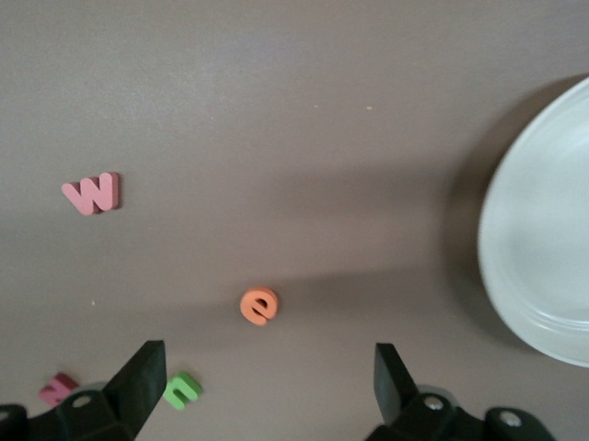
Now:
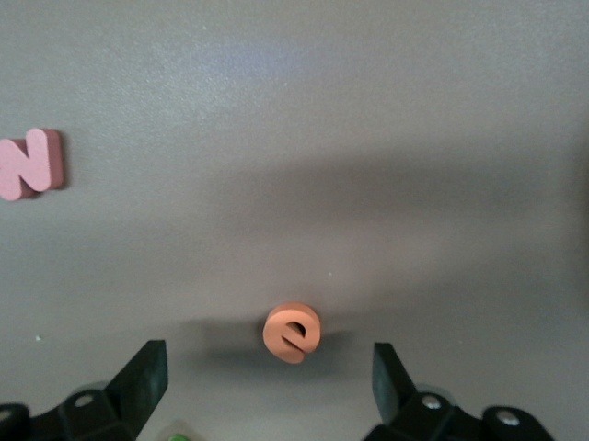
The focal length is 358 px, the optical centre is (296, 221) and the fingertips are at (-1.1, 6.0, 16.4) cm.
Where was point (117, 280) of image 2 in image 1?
[148, 268]
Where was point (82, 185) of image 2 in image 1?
[130, 206]
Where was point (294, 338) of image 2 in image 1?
[260, 309]
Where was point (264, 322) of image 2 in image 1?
[241, 298]
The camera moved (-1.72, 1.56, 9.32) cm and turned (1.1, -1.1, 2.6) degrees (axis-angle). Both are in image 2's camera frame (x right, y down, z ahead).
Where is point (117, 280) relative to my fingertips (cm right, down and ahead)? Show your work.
In image 1: (148, 268)
Lens distortion: small
Without the rotation = (148, 268) rotated by (-1.1, 1.1, -2.6) degrees = (158, 281)
Disparity in x = 158 - 117 = 41 px
Pixels from centre = 158 - 296 = -138 px
Depth = (focal length * move right - pixels from centre * move ahead) / disparity = (358 * (-1.72) - (-138) * 9.32) / 41 = (-615.76 - (-1286.16)) / 41 = 670.4 / 41 = 16.4 cm
Right of the camera = (x - centre x) * depth / focal length = (117 - 296) * 16.4 / 358 = -8.2 cm
Down from the camera = (y - centre y) * depth / focal length = (280 - 221) * 16.4 / 358 = 2.7 cm
From the fingertips = (right, down, depth) - fingertips = (-8.2, 2.7, 16.4) - (-1.1, 6.0, 16.4) = (-7.1, -3.3, 0.0) cm
Would closing now pinch that exact spot? no
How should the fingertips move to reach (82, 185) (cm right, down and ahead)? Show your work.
In image 1: (130, 206)
Lens distortion: small
Without the rotation = (130, 206) rotated by (-1.1, 1.1, -2.6) degrees = (138, 220)
Disparity in x = 138 - 82 = 56 px
Pixels from centre = 138 - 296 = -158 px
Depth = (focal length * move right - pixels from centre * move ahead) / disparity = (358 * (-1.72) - (-158) * 9.32) / 56 = (-615.76 - (-1472.56)) / 56 = 856.8 / 56 = 15.3 cm
Right of the camera = (x - centre x) * depth / focal length = (82 - 296) * 15.3 / 358 = -9.1 cm
Down from the camera = (y - centre y) * depth / focal length = (185 - 221) * 15.3 / 358 = -1.5 cm
From the fingertips = (right, down, depth) - fingertips = (-9.1, -1.5, 15.3) - (-1.1, 6.0, 16.4) = (-8.0, -7.5, -1.1) cm
Would closing now pinch that exact spot? no
